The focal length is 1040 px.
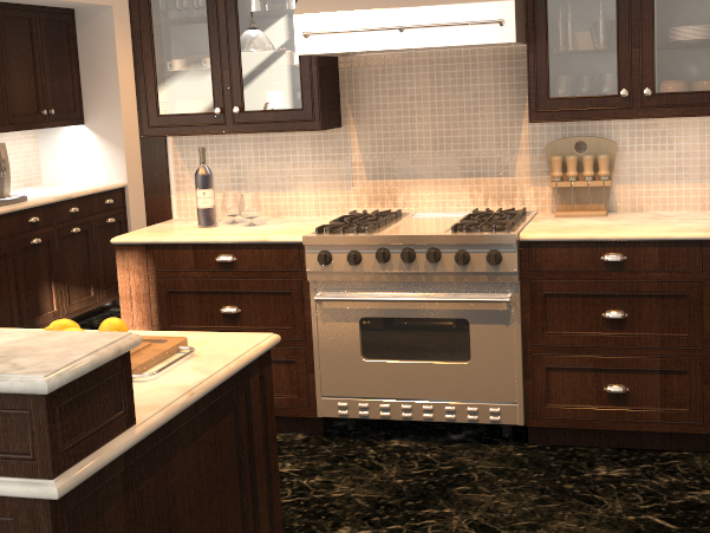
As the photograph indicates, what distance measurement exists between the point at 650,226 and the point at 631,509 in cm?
116

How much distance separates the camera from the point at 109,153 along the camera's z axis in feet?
24.9

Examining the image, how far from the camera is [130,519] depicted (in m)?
2.09

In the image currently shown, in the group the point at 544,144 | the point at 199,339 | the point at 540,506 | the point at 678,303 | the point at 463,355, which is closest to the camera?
the point at 199,339

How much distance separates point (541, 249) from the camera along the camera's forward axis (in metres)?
4.21

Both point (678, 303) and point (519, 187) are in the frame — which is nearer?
point (678, 303)

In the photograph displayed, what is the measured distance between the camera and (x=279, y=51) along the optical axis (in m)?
4.69

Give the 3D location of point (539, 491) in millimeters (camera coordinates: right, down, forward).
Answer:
(691, 839, 3926)

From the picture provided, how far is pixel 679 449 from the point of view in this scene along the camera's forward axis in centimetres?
425

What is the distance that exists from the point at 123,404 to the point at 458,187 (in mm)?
3058

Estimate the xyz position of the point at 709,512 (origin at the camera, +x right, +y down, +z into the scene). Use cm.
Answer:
(124, 86, 365)

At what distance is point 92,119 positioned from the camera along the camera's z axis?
24.9 feet

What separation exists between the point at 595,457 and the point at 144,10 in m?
2.84

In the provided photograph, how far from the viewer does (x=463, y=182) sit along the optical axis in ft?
15.9

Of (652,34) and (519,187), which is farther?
(519,187)

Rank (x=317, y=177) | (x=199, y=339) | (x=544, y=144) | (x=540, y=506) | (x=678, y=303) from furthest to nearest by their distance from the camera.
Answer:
(x=317, y=177)
(x=544, y=144)
(x=678, y=303)
(x=540, y=506)
(x=199, y=339)

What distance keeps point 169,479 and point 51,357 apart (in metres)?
0.50

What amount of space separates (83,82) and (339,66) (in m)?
3.25

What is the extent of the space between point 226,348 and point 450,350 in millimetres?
1917

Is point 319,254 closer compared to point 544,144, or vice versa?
point 319,254

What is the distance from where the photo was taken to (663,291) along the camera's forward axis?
4.09m

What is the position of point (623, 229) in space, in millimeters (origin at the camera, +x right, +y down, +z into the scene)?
(1076, -148, 4157)

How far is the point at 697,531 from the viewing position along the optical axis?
352 cm
